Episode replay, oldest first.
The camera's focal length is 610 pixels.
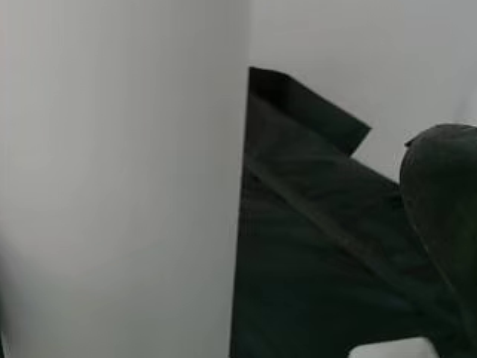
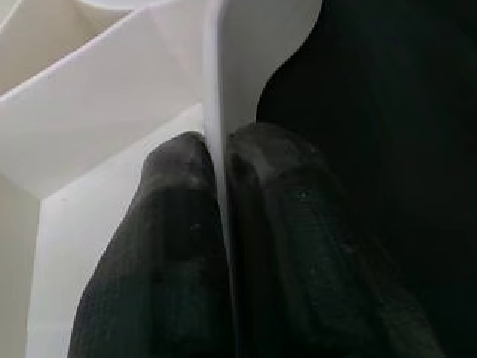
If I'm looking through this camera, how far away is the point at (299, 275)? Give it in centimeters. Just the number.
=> 6.3
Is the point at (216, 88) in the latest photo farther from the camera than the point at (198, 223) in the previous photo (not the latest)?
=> yes
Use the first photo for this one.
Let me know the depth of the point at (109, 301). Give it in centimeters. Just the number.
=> 7.2
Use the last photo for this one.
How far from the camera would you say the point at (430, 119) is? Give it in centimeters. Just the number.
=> 12.9
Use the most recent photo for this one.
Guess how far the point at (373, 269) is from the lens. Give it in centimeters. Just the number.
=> 6.5
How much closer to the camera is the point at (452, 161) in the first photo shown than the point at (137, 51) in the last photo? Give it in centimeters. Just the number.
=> 2.6
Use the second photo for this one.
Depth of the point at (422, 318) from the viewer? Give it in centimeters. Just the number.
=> 6.5
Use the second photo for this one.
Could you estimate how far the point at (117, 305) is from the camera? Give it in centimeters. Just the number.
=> 6.2
